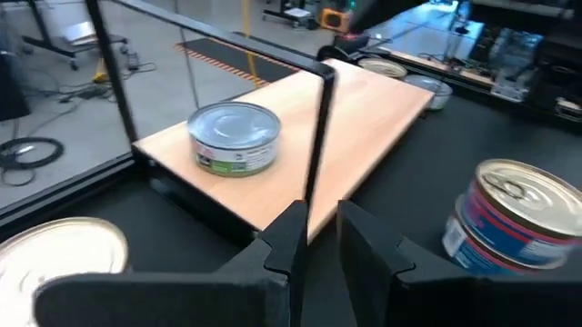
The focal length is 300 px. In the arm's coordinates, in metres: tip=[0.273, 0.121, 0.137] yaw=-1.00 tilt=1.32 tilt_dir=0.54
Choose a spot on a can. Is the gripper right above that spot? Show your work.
Can: pixel (233, 127)
Where the gripper would land: below the picture
Error right in the picture: about -0.060 m
Error up in the picture: about 0.166 m
Picture right, in the arm's axes = (cos(yaw), sin(yaw)) = (cos(-1.00), sin(-1.00)) = (0.540, -0.841)
Picture up, in the arm's axes = (-sin(yaw), cos(yaw)) = (0.841, 0.540)
Move = error right * picture right + error up * picture up = -0.060 * (0.540, -0.841) + 0.166 * (0.841, 0.540) = (0.107, 0.140) m
New position = tip + move = (0.273, 0.121) + (0.107, 0.140) = (0.380, 0.261) m
Length of the move = sqrt(0.107^2 + 0.140^2) = 0.176 m
Lined up (within 0.02 m)? 0.176 >= 0.02, so no
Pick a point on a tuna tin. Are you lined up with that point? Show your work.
Tuna tin: pixel (71, 245)
Where the gripper would land: below the picture
Error right in the picture: about -0.149 m
Error up in the picture: about 0.051 m
Picture right, in the arm's axes = (cos(yaw), sin(yaw)) = (cos(-1.00), sin(-1.00)) = (0.540, -0.841)
Picture up, in the arm's axes = (-sin(yaw), cos(yaw)) = (0.841, 0.540)
Move = error right * picture right + error up * picture up = -0.149 * (0.540, -0.841) + 0.051 * (0.841, 0.540) = (-0.038, 0.153) m
New position = tip + move = (0.273, 0.121) + (-0.038, 0.153) = (0.235, 0.274) m
Length of the move = sqrt((-0.038)^2 + 0.153^2) = 0.158 m
Lined up (within 0.02 m)? 0.158 >= 0.02, so no
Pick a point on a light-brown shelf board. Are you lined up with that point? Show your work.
Light-brown shelf board: pixel (378, 104)
Where the gripper would land: below the picture
Error right in the picture: about 0.121 m
Error up in the picture: about 0.322 m
Picture right, in the arm's axes = (cos(yaw), sin(yaw)) = (cos(-1.00), sin(-1.00)) = (0.540, -0.841)
Picture up, in the arm's axes = (-sin(yaw), cos(yaw)) = (0.841, 0.540)
Move = error right * picture right + error up * picture up = 0.121 * (0.540, -0.841) + 0.322 * (0.841, 0.540) = (0.336, 0.072) m
New position = tip + move = (0.273, 0.121) + (0.336, 0.072) = (0.609, 0.193) m
Length of the move = sqrt(0.336^2 + 0.072^2) = 0.344 m
Lined up (within 0.02 m)? 0.344 >= 0.02, so no
